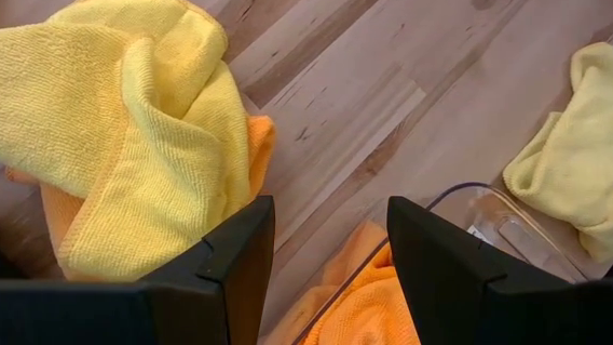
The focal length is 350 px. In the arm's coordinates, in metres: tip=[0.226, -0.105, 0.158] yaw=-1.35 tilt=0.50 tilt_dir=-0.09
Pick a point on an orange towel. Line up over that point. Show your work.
Orange towel: pixel (62, 204)
Spot straight below the gripper: (282, 203)
Gap right in the picture ≈ -0.145 m
Gap up in the picture ≈ 0.000 m
Picture right, in the arm's axes = (cos(yaw), sin(yaw)) = (cos(-1.35), sin(-1.35)) = (0.219, -0.976)
Picture up, in the arm's axes = (-sin(yaw), cos(yaw)) = (0.976, 0.219)
Move = gap right · picture right + gap up · picture up = -0.145 · (0.219, -0.976) + 0.000 · (0.976, 0.219) = (-0.032, 0.142) m
Target = tip + move = (0.226, -0.105) + (-0.032, 0.142) = (0.194, 0.037) m
Length of the move = √((-0.032)² + 0.142²) = 0.146 m
Lined up already (within 0.02 m)? 0.146 ≥ 0.02, so no
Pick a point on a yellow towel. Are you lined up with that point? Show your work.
Yellow towel: pixel (98, 101)
Spot straight below the gripper: (282, 203)
Gap right in the picture ≈ -0.123 m
Gap up in the picture ≈ 0.067 m
Picture right, in the arm's axes = (cos(yaw), sin(yaw)) = (cos(-1.35), sin(-1.35)) = (0.219, -0.976)
Picture up, in the arm's axes = (-sin(yaw), cos(yaw)) = (0.976, 0.219)
Move = gap right · picture right + gap up · picture up = -0.123 · (0.219, -0.976) + 0.067 · (0.976, 0.219) = (0.038, 0.135) m
Target = tip + move = (0.226, -0.105) + (0.038, 0.135) = (0.264, 0.030) m
Length of the move = √(0.038² + 0.135²) = 0.140 m
Lined up (within 0.02 m)? 0.140 ≥ 0.02, so no
